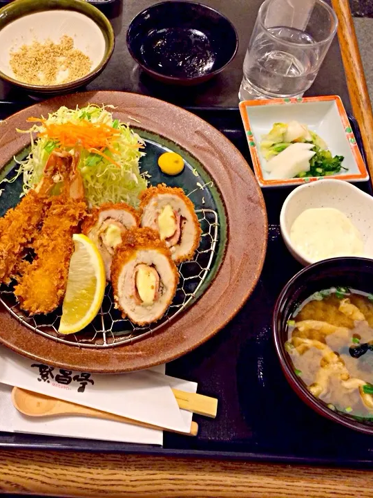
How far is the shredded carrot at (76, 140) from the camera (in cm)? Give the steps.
Edges: (29, 119), (110, 144)
Physical span parallel to the image plane ≈ 7.3 cm
Span in the image = √((110 - 29)² + (144 - 119)²) = 85 px
Focal length ≈ 560 px
Distance from the camera = focal length · physical span / span in the image = 560 · 7.3 / 85 = 48.1 cm
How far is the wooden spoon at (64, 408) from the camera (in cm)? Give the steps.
Edges: (12, 400), (196, 435)
Physical span parallel to the image plane ≈ 13.0 cm
Span in the image = √((196 - 12)² + (435 - 400)²) = 187 px
Distance from the camera = focal length · physical span / span in the image = 560 · 13.0 / 187 = 38.9 cm
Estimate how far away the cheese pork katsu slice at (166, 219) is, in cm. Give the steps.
Edges: (144, 190), (197, 247)
Physical span parallel to the image plane ≈ 6.4 cm
Span in the image = √((197 - 144)² + (247 - 190)²) = 78 px
Distance from the camera = focal length · physical span / span in the image = 560 · 6.4 / 78 = 45.9 cm
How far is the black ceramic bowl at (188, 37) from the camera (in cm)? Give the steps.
Edges: (126, 42), (238, 42)
Physical span parallel to the image plane ≈ 11.1 cm
Span in the image = 238 - 126 = 112 px
Distance from the camera = focal length · physical span / span in the image = 560 · 11.1 / 112 = 55.5 cm
